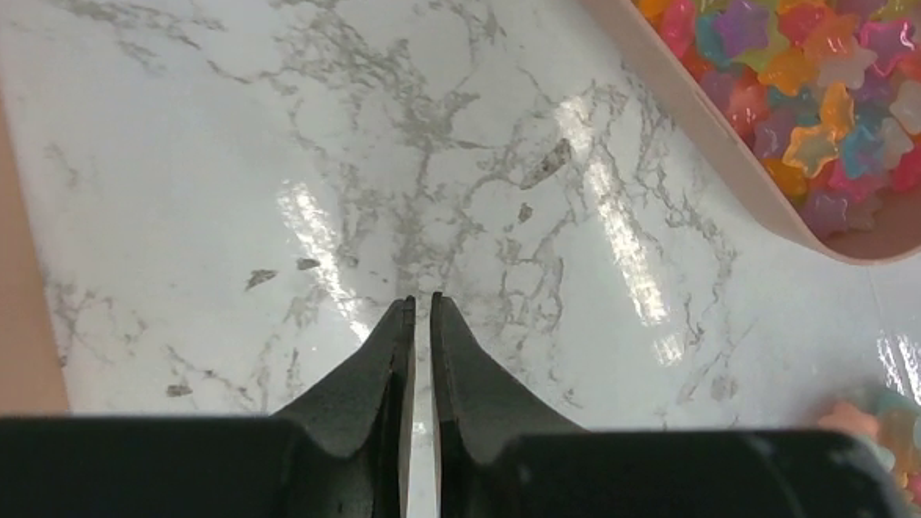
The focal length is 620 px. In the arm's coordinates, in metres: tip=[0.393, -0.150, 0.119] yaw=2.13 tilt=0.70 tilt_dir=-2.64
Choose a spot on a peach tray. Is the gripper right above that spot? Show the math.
Peach tray: pixel (895, 237)
Where the gripper would land: (411, 235)
Gap right in the image ≈ 0.186 m
Gap up in the image ≈ 0.003 m
Image right, in the arm's axes = (cos(yaw), sin(yaw)) = (cos(2.13), sin(2.13)) = (-0.531, 0.848)
Image up, in the arm's axes = (-sin(yaw), cos(yaw)) = (-0.848, -0.531)
Move = gap right × image right + gap up × image up = 0.186 × (-0.531, 0.848) + 0.003 × (-0.848, -0.531) = (-0.101, 0.156) m
New position = tip + move = (0.393, -0.150) + (-0.101, 0.156) = (0.292, 0.006) m
Length of the move = √((-0.101)² + 0.156²) = 0.186 m
Lined up (within 0.02 m)? 0.186 ≥ 0.02, so no
